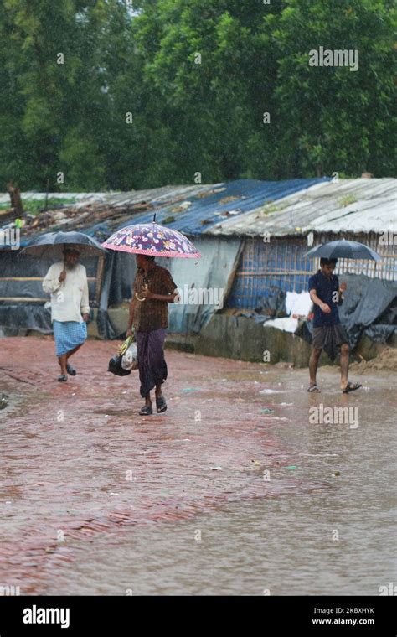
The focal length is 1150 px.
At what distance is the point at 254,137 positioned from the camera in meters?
34.7

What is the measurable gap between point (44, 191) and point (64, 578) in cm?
3315

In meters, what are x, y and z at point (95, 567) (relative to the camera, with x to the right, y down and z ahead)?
(-0.56, 1.35, 6.25)

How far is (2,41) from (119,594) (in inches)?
1352

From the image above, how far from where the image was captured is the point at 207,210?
25.8 m

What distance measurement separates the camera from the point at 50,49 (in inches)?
1462

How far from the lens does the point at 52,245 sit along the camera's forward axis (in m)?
15.8

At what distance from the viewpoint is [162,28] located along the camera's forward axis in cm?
3381

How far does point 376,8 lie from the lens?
94.5ft

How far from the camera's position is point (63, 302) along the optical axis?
50.7ft

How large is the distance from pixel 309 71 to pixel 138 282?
17.8 m

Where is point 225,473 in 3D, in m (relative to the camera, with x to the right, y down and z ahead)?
(0.22, 1.25, 9.27)

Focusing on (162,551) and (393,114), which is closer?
(162,551)

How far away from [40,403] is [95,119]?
84.2 feet

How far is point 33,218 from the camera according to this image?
29.2m

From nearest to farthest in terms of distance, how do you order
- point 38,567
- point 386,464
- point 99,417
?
point 38,567 → point 386,464 → point 99,417

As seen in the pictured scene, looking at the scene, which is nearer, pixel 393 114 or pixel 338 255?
pixel 338 255

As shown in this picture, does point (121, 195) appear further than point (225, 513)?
Yes

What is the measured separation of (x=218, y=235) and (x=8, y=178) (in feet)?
57.7

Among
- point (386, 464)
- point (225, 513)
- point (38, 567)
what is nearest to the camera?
point (38, 567)

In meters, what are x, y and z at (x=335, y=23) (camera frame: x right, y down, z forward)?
(3.40, -7.33, 28.52)

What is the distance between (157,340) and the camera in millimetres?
12680

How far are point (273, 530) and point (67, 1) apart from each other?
31.7 meters
